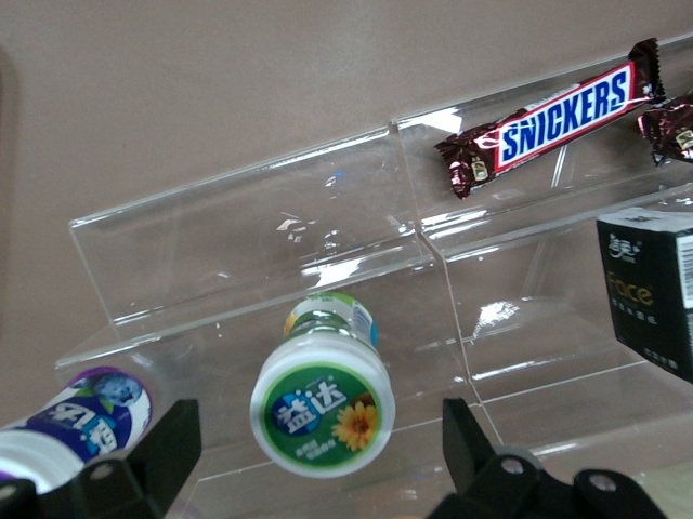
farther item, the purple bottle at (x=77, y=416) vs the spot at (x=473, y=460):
The purple bottle at (x=77, y=416).
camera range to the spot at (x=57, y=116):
30.2 cm.
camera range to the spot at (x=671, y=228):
17.6 cm.
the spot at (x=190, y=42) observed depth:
29.2 cm.
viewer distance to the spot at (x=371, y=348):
17.1 cm.
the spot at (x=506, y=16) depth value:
28.7 cm.
